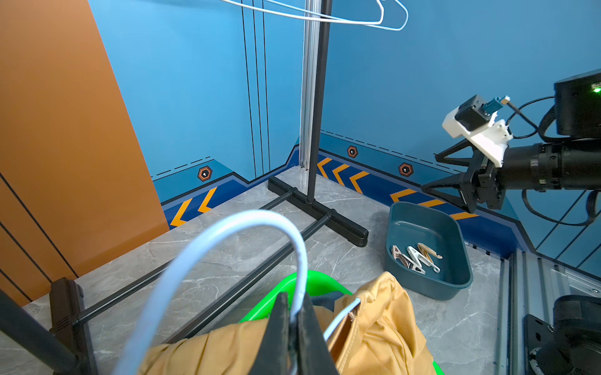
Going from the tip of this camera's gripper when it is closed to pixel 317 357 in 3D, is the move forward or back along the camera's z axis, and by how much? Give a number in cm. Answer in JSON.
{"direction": "back", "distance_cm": 3.5}

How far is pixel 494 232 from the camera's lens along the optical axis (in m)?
0.594

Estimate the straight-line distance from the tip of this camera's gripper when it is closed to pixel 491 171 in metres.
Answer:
0.343

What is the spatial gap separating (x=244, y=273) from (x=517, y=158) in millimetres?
519

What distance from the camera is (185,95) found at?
52.3 centimetres

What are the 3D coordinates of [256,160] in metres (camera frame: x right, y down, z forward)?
(-0.140, -0.082, 0.783)

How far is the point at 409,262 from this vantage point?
0.498 metres

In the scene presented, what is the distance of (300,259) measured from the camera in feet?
0.251

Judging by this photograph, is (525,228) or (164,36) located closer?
(164,36)

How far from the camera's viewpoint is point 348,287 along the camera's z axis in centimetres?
46.7

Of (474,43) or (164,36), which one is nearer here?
(164,36)

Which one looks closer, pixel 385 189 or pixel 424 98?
pixel 424 98

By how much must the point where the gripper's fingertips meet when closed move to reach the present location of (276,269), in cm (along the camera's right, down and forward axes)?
(-4.2, 14.0, 40.4)

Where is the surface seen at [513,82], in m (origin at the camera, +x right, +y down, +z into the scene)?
(0.491, -0.214, 0.470)

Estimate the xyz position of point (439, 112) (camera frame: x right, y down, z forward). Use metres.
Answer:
(0.403, -0.186, 0.583)

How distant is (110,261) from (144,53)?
451 millimetres

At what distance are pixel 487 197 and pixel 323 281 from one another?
28.0cm

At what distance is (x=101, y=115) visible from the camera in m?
0.418

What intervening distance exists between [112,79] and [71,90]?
0.066 m

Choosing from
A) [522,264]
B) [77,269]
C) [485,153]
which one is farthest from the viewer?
[522,264]

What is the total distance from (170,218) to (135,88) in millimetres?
323

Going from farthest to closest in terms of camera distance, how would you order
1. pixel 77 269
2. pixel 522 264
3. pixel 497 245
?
pixel 497 245 → pixel 522 264 → pixel 77 269

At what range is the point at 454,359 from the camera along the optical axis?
0.361 metres

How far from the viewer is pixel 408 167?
27.35 inches

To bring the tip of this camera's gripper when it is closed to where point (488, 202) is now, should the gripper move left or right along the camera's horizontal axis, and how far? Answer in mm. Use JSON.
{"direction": "right", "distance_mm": 289}

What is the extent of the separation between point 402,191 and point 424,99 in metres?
0.286

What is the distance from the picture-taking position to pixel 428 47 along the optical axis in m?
0.549
